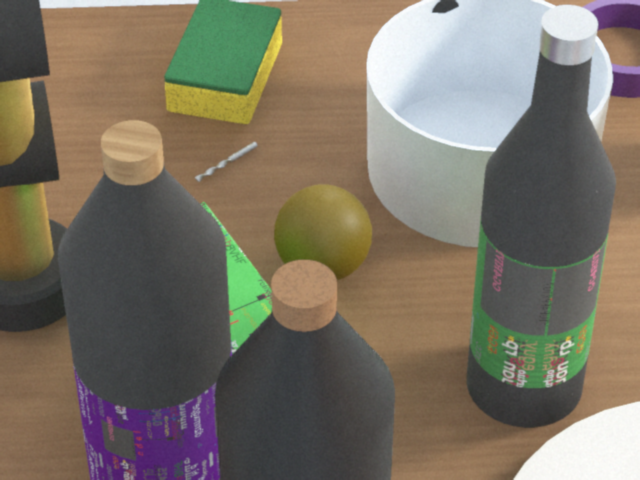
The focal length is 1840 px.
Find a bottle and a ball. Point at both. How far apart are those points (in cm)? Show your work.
Bottle: pixel (146, 316), depth ~ 93.3 cm
Ball: pixel (324, 229), depth ~ 121.5 cm
Gap in the image plane ~ 10.2 cm
Depth gap = 121.5 - 93.3 = 28.2 cm
Distance = sqrt(gap in the image plane**2 + depth gap**2) = sqrt(10.2**2 + 28.2**2) = 30.0 cm
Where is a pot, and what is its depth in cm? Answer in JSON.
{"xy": [454, 98], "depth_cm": 138.9}
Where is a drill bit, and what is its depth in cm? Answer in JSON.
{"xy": [226, 162], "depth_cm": 134.2}
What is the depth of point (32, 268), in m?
1.213
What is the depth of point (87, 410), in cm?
101.6
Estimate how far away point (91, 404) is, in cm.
100.6
